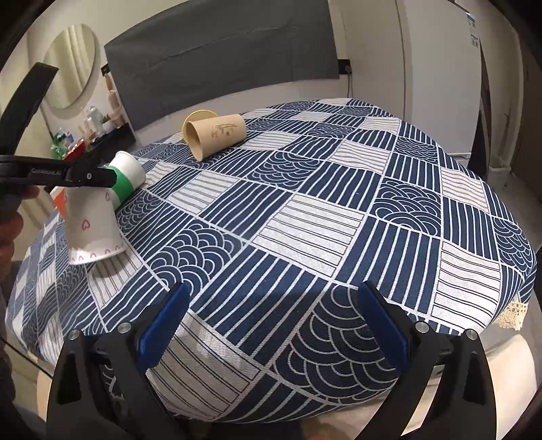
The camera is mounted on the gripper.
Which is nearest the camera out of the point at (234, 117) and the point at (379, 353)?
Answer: point at (379, 353)
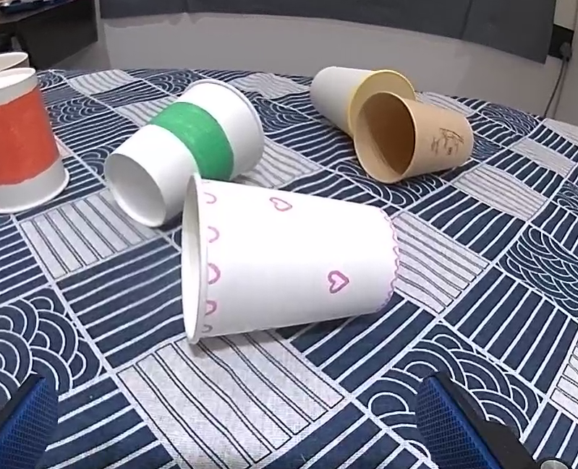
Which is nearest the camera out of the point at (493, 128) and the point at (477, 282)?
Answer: point at (477, 282)
